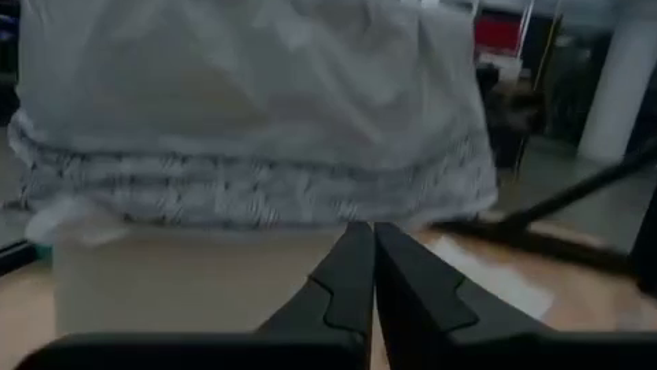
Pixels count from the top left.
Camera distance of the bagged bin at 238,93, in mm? I'd estimate 200 millimetres.
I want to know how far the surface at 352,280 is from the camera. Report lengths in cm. 7.5 centimetres from the camera.
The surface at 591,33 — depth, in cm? Roughly 422.4 centimetres.
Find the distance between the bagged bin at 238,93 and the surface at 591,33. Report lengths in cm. Close to 502.4 centimetres.
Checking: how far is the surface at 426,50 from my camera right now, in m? 0.228 metres.
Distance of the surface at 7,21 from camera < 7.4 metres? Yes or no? yes
